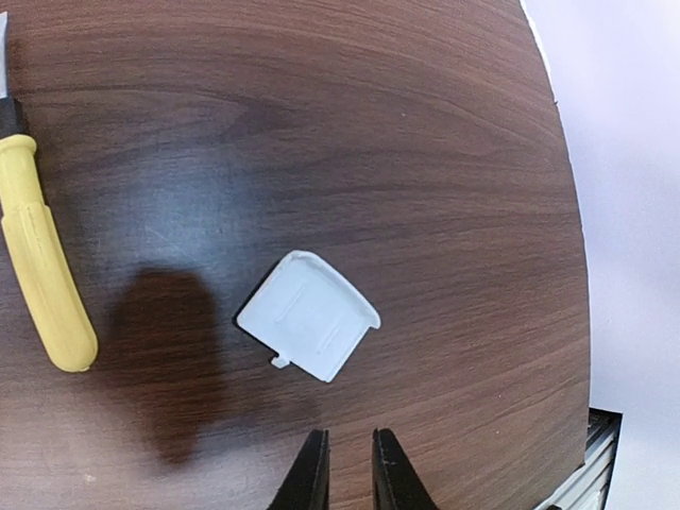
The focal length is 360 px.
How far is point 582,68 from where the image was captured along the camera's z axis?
26.0 cm

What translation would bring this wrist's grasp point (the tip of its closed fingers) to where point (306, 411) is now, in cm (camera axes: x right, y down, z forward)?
(-1.8, 1.1, 4.7)

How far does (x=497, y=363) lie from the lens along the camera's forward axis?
19.4 cm

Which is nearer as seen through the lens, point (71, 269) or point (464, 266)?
point (71, 269)

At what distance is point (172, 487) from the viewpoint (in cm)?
11.0

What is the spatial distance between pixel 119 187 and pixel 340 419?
0.130 meters

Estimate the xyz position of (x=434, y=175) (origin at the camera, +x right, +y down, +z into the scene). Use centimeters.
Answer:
(4.6, -4.0, 18.0)

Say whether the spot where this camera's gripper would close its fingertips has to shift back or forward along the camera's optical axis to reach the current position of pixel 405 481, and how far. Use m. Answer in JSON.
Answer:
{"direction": "back", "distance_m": 0.028}

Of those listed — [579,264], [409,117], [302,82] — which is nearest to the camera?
[302,82]

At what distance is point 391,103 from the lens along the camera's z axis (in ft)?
0.566

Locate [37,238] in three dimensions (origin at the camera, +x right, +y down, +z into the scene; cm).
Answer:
(-9.7, -0.4, 8.5)

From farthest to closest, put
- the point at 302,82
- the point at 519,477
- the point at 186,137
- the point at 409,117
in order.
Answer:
1. the point at 519,477
2. the point at 409,117
3. the point at 302,82
4. the point at 186,137

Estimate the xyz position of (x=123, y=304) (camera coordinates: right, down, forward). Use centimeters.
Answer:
(-7.9, 1.8, 11.1)

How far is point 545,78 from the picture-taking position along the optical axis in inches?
10.18

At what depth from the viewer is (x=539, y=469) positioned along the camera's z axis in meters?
0.215

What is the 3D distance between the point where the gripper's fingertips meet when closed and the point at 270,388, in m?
0.052

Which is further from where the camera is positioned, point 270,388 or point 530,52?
point 530,52

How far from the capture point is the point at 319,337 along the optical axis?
14.3 centimetres

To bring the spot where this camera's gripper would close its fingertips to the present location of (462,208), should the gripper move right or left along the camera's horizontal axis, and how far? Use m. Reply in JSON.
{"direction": "right", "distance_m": 0.062}

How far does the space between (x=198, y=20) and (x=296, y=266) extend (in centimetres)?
11.9

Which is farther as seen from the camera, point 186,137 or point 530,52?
point 530,52

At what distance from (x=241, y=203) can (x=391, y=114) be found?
8.9cm

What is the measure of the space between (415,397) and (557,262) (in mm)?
152

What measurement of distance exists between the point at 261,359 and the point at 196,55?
12.9 cm

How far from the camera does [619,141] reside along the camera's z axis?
243mm

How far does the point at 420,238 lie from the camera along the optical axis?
0.173 m
